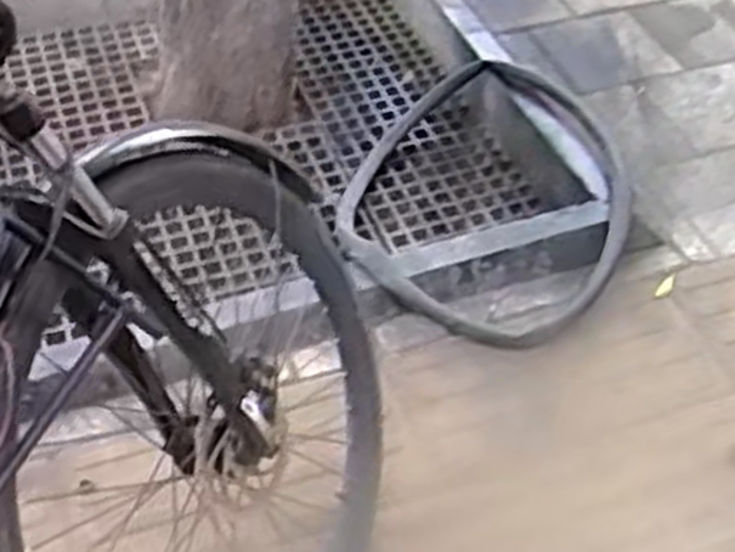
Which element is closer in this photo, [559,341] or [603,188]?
[559,341]

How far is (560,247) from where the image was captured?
1.694 metres

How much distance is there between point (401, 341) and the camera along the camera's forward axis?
1577mm

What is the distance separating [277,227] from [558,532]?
1.849ft

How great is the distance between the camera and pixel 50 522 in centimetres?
139.2

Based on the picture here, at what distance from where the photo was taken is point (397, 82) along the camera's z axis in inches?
85.01

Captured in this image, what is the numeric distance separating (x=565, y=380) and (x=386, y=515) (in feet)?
1.170

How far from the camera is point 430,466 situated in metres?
1.446

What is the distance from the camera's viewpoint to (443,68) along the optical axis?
2.131 m

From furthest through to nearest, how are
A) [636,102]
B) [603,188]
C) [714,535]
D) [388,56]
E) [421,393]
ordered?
1. [388,56]
2. [636,102]
3. [603,188]
4. [421,393]
5. [714,535]

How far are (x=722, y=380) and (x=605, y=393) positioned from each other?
0.595 feet

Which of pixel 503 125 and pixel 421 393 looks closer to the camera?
pixel 421 393

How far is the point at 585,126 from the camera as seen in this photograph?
1853 millimetres

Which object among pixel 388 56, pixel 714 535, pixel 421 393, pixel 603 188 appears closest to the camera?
pixel 714 535

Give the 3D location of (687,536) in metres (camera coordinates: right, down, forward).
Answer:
(0.421, 0.344, 1.330)

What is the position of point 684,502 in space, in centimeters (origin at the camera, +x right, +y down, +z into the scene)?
(42.9, 30.7, 136.9)

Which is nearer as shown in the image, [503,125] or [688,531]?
[688,531]

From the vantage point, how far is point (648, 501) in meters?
1.381

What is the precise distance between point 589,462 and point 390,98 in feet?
3.203

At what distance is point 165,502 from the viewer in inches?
53.45

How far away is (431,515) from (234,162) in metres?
0.561

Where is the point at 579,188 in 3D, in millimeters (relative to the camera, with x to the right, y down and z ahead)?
(368, -152, 1768)

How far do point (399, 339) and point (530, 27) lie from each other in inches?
37.33
